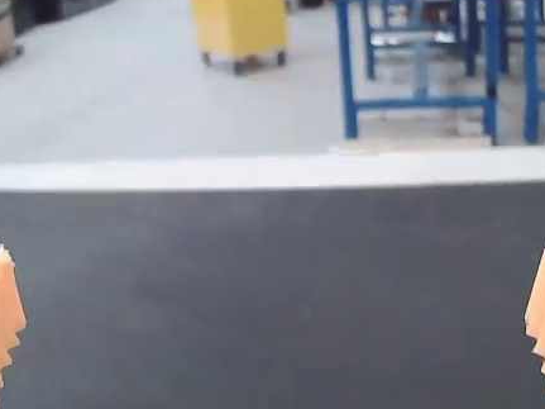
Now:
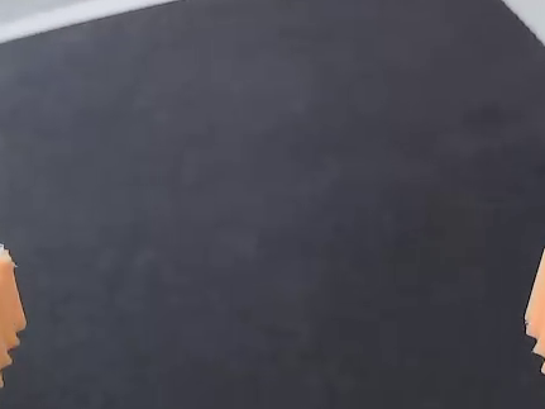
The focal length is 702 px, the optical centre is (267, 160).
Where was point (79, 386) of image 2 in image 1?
out of view
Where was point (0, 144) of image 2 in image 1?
[161, 320]
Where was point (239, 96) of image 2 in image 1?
[394, 325]
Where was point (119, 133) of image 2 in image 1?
[280, 341]
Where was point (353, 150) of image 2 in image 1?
[487, 404]
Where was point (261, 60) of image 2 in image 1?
[416, 285]
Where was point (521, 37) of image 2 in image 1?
out of view
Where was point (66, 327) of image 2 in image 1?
out of view
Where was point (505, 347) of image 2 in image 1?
out of view
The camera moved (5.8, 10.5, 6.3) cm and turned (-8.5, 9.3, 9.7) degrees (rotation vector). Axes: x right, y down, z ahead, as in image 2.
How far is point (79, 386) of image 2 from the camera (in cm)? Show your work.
Same point in image 1: out of view, so can't triangulate
Estimated depth ≈ 35.3 cm
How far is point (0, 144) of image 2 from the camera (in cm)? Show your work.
Same point in image 1: (161, 320)
Lens distortion: too large to triangulate
Estimated depth ≈ 64.8 cm
